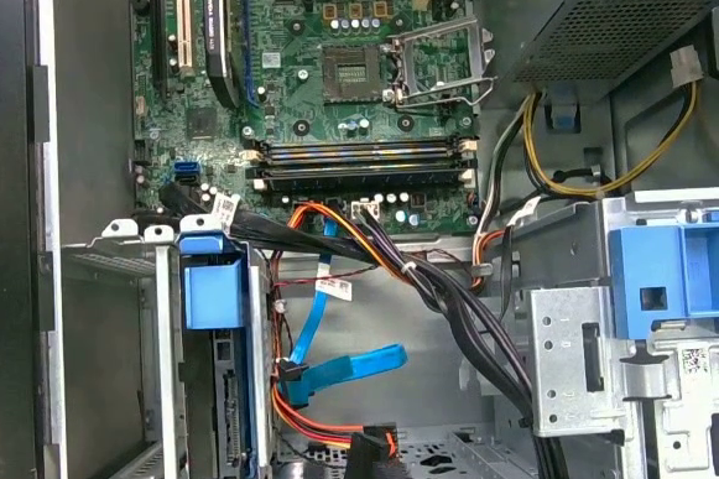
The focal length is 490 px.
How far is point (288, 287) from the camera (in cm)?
36.0
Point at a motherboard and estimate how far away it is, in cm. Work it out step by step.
Position in the image: (266, 104)
Opposite edges: (135, 113), (474, 113)
Apparent size = 474 − 135 = 339 px
Real size ≈ 24.2 cm
Depth = focal length × real size / apparent size = 490 × 24.2 / 339 = 35.0 cm
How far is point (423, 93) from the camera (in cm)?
34.2
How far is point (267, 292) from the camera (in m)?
0.266
